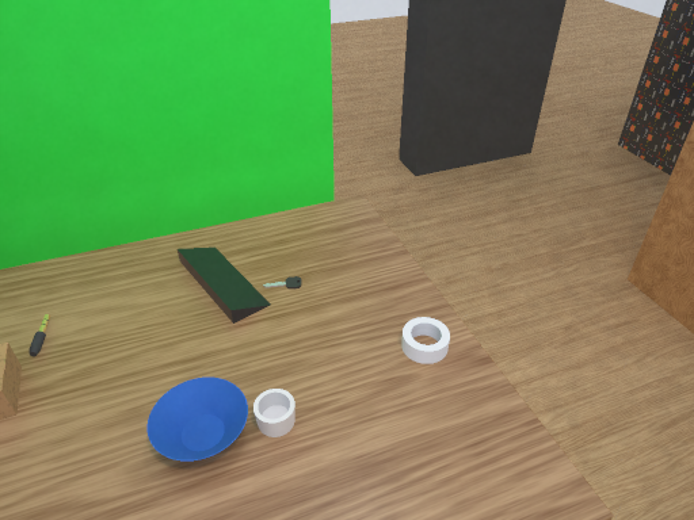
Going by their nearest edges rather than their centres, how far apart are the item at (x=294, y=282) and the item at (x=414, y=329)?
0.144 m
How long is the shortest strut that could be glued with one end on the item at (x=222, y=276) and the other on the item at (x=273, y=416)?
0.123 m
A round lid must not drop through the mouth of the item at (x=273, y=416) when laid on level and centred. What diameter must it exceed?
0.029 m
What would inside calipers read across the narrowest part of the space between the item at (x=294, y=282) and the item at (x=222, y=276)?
0.009 m
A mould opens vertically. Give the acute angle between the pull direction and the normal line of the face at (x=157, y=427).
47 degrees
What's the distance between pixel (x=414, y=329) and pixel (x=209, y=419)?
0.225 m
